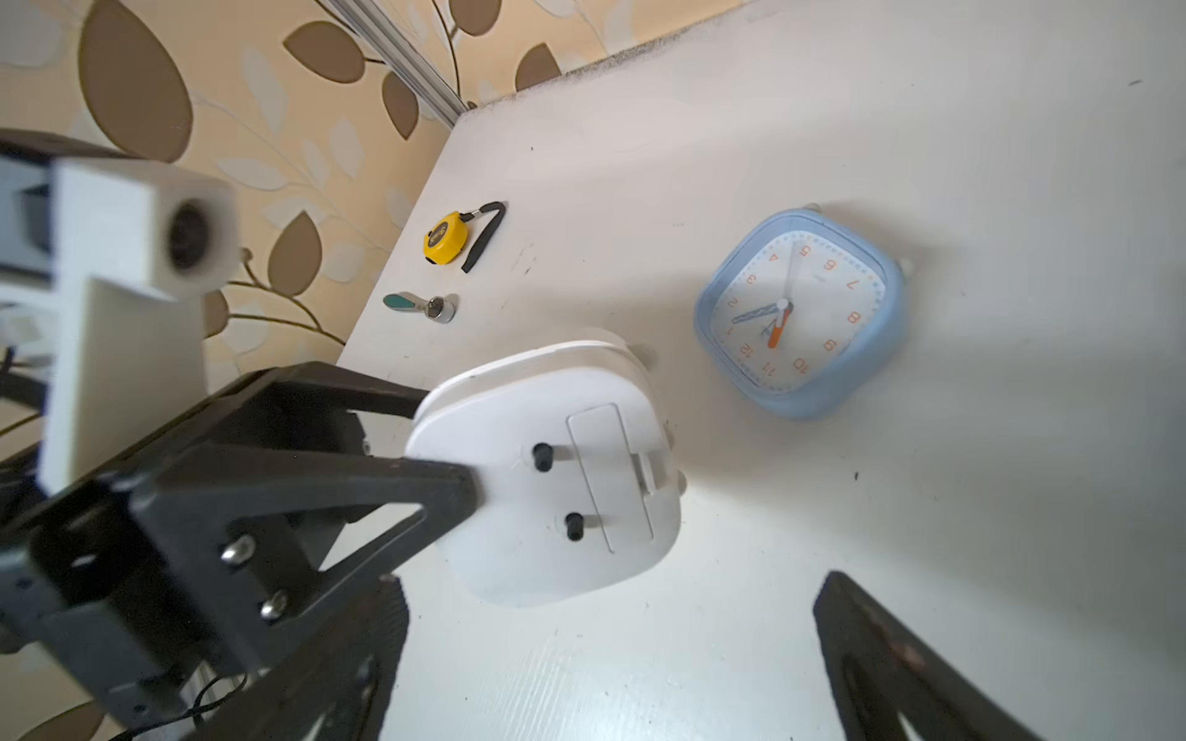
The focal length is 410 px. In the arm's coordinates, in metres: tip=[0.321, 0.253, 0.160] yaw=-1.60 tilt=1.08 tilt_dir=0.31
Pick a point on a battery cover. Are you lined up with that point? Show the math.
Battery cover: at (610, 475)
Where the gripper would land if lowered straight down: (761, 611)
Error right in the picture ≈ -0.014 m
Error up in the picture ≈ 0.035 m
Picture right, in the arm's axes = (cos(yaw), sin(yaw)) = (cos(-1.60), sin(-1.60)) = (-0.029, -1.000)
Picture up, in the arm's axes = (-sin(yaw), cos(yaw)) = (1.000, -0.029)
Move = error right * picture right + error up * picture up = -0.014 * (-0.029, -1.000) + 0.035 * (1.000, -0.029) = (0.035, 0.013) m
Goal = tip + move = (0.321, 0.253) + (0.035, 0.013) = (0.356, 0.266) m
Length of the move = sqrt(0.035^2 + 0.013^2) = 0.037 m
Lined up (within 0.02 m)? 0.037 >= 0.02, so no
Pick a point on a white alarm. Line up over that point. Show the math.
White alarm: at (546, 475)
Where the gripper would land if lowered straight down: (761, 611)
Error right in the picture ≈ -0.032 m
Error up in the picture ≈ 0.034 m
Picture right, in the arm's axes = (cos(yaw), sin(yaw)) = (cos(-1.60), sin(-1.60)) = (-0.029, -1.000)
Picture up, in the arm's axes = (-sin(yaw), cos(yaw)) = (1.000, -0.029)
Move = error right * picture right + error up * picture up = -0.032 * (-0.029, -1.000) + 0.034 * (1.000, -0.029) = (0.035, 0.031) m
Goal = tip + move = (0.321, 0.253) + (0.035, 0.031) = (0.356, 0.284) m
Length of the move = sqrt(0.035^2 + 0.031^2) = 0.047 m
Already lined up (within 0.02 m)? 0.047 >= 0.02, so no
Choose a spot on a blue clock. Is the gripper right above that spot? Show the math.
Blue clock: at (798, 314)
Where the gripper would land if lowered straight down: (761, 611)
Error right in the picture ≈ 0.049 m
Error up in the picture ≈ 0.125 m
Picture right, in the arm's axes = (cos(yaw), sin(yaw)) = (cos(-1.60), sin(-1.60)) = (-0.029, -1.000)
Picture up, in the arm's axes = (-sin(yaw), cos(yaw)) = (1.000, -0.029)
Move = error right * picture right + error up * picture up = 0.049 * (-0.029, -1.000) + 0.125 * (1.000, -0.029) = (0.124, -0.053) m
Goal = tip + move = (0.321, 0.253) + (0.124, -0.053) = (0.445, 0.200) m
Length of the move = sqrt(0.124^2 + (-0.053)^2) = 0.135 m
Lined up (within 0.02 m)? 0.135 >= 0.02, so no
